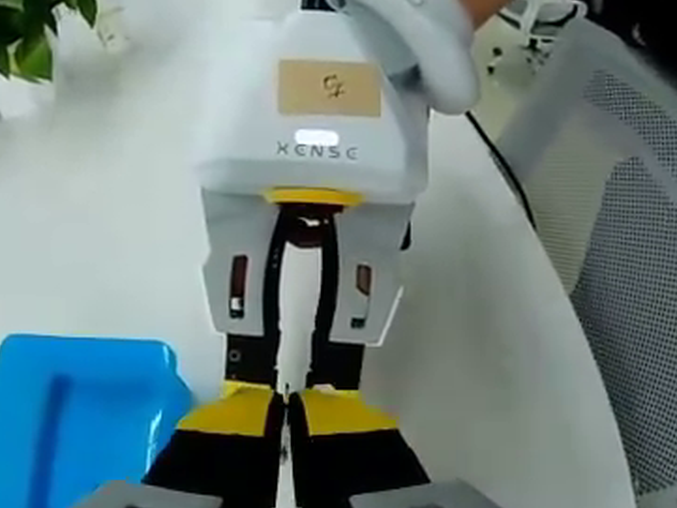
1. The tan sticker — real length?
2.5 centimetres.
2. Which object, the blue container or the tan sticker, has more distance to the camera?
The blue container.
